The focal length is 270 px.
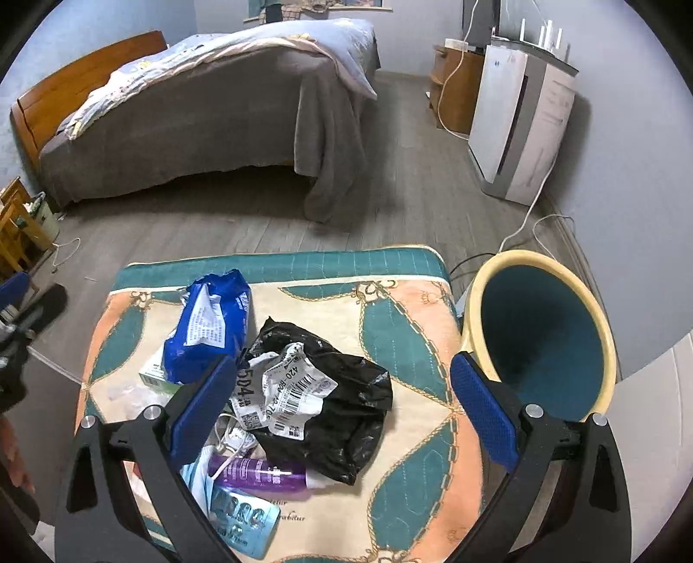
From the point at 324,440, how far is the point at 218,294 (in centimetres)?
20.0

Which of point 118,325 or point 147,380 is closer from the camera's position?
point 147,380

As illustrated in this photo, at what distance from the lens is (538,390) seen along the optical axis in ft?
1.167

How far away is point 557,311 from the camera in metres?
0.324

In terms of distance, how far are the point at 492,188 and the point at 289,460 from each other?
1.009 metres

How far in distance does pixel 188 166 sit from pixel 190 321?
2.457ft

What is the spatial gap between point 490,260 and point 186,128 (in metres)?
0.855

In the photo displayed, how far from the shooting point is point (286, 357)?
7.46 inches

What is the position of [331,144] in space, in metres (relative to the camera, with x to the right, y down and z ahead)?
(-0.030, -0.347, 0.602)

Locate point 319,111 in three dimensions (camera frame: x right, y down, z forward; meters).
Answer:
(-0.055, -0.407, 0.533)

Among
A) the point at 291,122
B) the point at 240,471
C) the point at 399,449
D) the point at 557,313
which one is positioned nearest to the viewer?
the point at 240,471

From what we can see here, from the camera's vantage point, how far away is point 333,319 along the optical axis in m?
0.294

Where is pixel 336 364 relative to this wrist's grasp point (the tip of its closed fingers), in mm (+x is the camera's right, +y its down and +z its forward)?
(-7, 28, 78)

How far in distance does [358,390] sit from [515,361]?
1.325 feet

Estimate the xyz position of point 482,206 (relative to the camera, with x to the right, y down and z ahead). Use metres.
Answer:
(0.484, -0.267, 0.807)

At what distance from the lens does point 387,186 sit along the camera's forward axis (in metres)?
0.856

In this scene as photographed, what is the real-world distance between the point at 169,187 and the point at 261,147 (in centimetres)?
60.0

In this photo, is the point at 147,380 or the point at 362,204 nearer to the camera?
the point at 147,380

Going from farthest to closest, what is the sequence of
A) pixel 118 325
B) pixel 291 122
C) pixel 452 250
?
1. pixel 452 250
2. pixel 291 122
3. pixel 118 325

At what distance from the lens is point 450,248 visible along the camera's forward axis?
68.5cm

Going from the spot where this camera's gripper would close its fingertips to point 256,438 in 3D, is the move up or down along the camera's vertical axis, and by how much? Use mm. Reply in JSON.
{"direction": "down", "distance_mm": 86}

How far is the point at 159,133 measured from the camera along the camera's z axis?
615 mm

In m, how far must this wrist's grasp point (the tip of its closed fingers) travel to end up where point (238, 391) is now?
0.108

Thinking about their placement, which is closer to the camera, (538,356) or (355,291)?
(355,291)

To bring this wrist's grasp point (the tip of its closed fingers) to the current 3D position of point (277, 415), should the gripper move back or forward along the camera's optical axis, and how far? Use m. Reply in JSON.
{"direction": "forward", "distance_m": 0.037}

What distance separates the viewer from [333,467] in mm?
176

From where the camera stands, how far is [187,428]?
0.063 metres
